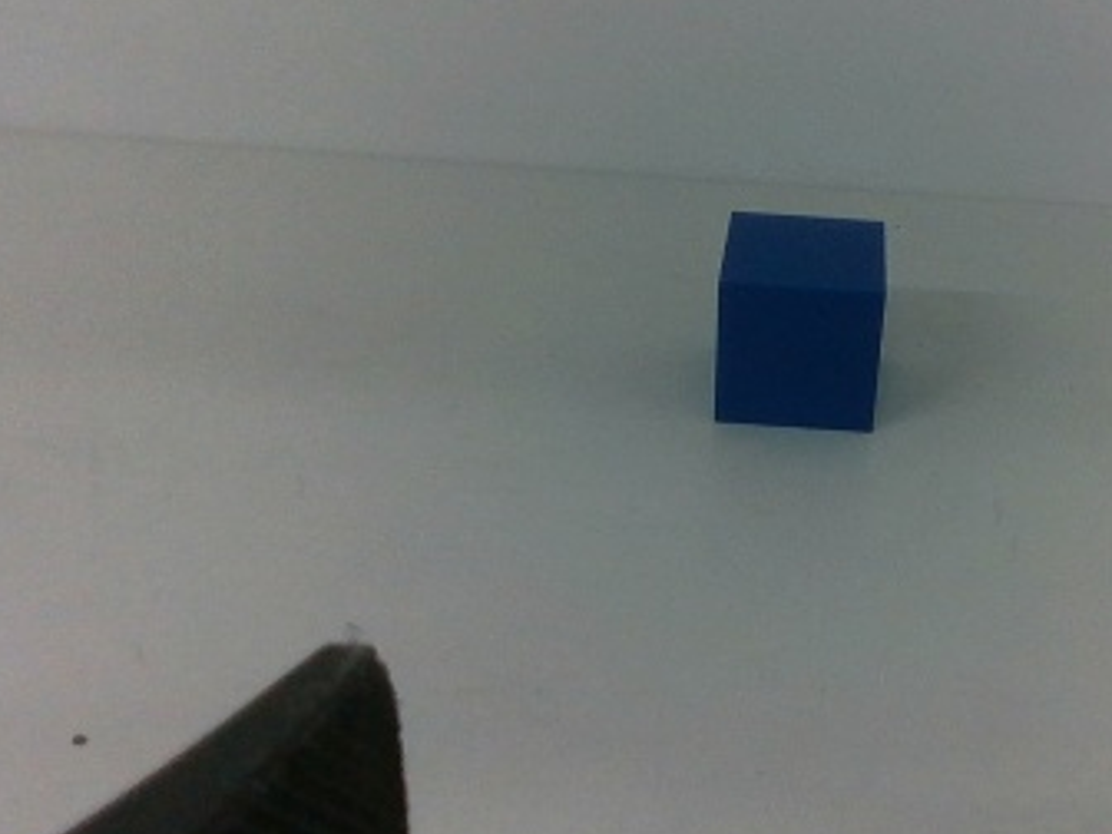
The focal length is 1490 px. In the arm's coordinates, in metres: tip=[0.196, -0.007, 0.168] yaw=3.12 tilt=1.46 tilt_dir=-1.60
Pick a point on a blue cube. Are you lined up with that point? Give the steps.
Blue cube: pixel (805, 319)
Spot straight below the gripper: below the image
Error right in the image ≈ 0.008 m
Error up in the image ≈ 0.323 m
Image right, in the arm's axes = (cos(yaw), sin(yaw)) = (cos(3.12), sin(3.12)) = (-1.000, 0.022)
Image up, in the arm's axes = (-sin(yaw), cos(yaw)) = (-0.022, -1.000)
Move = error right × image right + error up × image up = 0.008 × (-1.000, 0.022) + 0.323 × (-0.022, -1.000) = (-0.015, -0.323) m
Target = tip + move = (0.196, -0.007) + (-0.015, -0.323) = (0.181, -0.330) m
Length of the move = √((-0.015)² + (-0.323)²) = 0.323 m
Lined up (within 0.02 m)? 0.323 ≥ 0.02, so no
